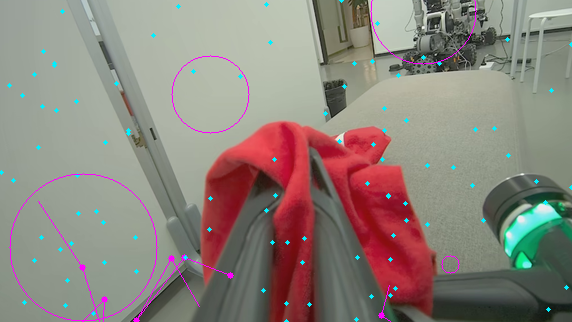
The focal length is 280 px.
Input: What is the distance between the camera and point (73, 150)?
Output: ~0.61 metres
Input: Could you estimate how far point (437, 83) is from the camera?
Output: ~0.96 metres
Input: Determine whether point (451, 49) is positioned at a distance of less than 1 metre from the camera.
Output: No
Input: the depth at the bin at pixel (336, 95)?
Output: ~1.56 metres
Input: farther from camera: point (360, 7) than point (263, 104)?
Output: Yes
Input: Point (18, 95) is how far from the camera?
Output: ~0.52 metres
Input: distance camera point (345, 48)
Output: ~4.69 metres
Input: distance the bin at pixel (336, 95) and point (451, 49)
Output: ~1.65 metres
